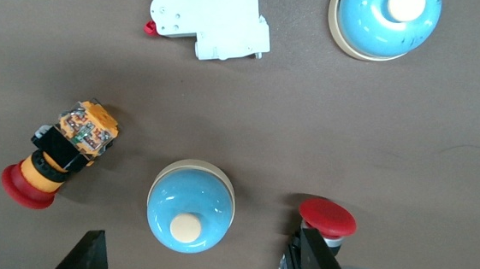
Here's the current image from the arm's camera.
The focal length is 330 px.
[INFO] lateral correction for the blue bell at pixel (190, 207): left
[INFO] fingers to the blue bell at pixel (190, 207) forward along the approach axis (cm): 4.7
